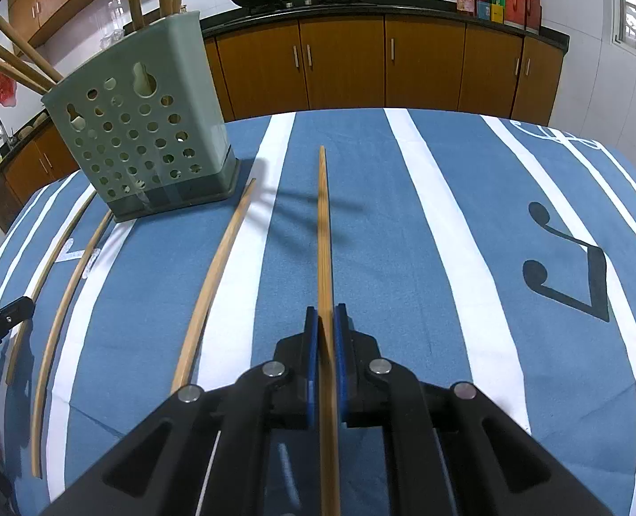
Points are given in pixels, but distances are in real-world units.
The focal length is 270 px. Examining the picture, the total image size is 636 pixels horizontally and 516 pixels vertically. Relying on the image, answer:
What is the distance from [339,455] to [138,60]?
9.06 inches

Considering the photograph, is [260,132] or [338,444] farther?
[260,132]

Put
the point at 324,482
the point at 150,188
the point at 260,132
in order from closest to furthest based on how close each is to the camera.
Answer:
the point at 324,482 → the point at 150,188 → the point at 260,132

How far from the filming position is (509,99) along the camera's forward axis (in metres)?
1.072

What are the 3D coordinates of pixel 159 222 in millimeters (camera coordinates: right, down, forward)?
(-130, -28, 197)

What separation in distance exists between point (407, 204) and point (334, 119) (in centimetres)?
15.4

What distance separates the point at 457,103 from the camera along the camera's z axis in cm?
114.9

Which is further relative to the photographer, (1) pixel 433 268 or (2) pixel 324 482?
(1) pixel 433 268

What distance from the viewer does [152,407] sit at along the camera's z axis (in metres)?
0.108

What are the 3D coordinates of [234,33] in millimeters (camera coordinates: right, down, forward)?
(-382, -988, 861)

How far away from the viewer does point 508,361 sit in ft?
0.342

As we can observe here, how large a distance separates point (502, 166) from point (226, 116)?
1340mm

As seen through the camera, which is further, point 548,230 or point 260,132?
point 260,132

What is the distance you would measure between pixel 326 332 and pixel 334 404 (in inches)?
1.33

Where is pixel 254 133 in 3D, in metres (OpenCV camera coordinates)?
(-0.070, -0.135, 0.269)

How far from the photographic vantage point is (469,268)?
14.1 cm

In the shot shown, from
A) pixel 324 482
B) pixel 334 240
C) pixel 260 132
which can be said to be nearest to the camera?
pixel 324 482

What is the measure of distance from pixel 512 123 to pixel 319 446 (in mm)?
404

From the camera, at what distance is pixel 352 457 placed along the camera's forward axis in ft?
0.297

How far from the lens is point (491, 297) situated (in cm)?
12.8

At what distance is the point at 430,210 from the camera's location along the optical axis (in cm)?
17.3

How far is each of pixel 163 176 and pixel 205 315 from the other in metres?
0.117

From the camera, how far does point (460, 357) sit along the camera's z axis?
11.1cm
